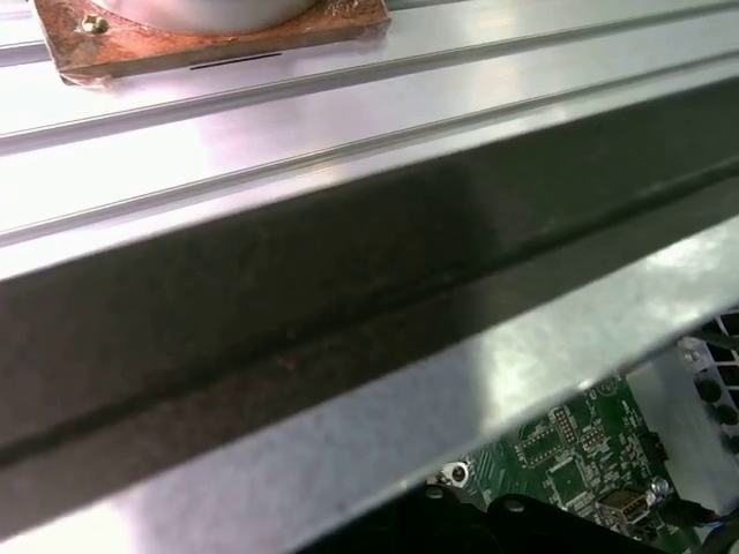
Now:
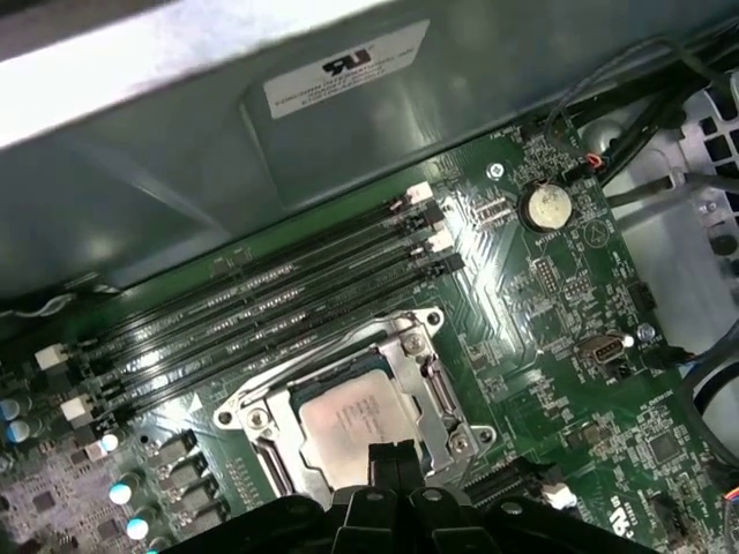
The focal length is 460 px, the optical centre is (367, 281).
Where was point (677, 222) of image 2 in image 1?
[666, 368]
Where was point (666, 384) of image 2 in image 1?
[687, 544]
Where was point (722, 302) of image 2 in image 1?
[715, 449]
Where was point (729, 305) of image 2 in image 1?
[721, 452]
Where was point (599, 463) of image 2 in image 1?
out of view
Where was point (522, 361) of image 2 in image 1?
hidden
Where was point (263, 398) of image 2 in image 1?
out of view
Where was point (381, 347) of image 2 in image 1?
hidden
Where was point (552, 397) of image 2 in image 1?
out of view
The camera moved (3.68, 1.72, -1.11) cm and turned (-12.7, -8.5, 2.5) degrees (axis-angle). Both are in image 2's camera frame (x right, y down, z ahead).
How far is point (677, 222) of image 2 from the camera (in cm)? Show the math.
Same point in image 1: (666, 368)
Lens distortion: small
Corrected for the turn = (666, 368) rotated by (12.7, 8.5, -2.5) degrees = (770, 253)
Shift in x = 770 - 677 = 93 px
Pixels from centre = 770 - 367 = 403 px
Depth = (focal length * move right - pixels from centre * move ahead) / shift = (460 * 3.68 - 403 * (-1.11)) / 93 = (1692.8 - (-447.33)) / 93 = 2140.13 / 93 = 23.0 cm
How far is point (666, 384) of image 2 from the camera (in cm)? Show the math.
Same point in image 1: (687, 544)
Lens distortion: small
Corrected for the turn = (687, 544) rotated by (12.7, 8.5, -2.5) degrees = (771, 429)
Shift in x = 771 - 666 = 105 px
Pixels from centre = 771 - 367 = 404 px
Depth = (focal length * move right - pixels from centre * move ahead) / shift = (460 * 3.68 - 404 * (-1.11)) / 105 = (1692.8 - (-448.44)) / 105 = 2141.24 / 105 = 20.4 cm
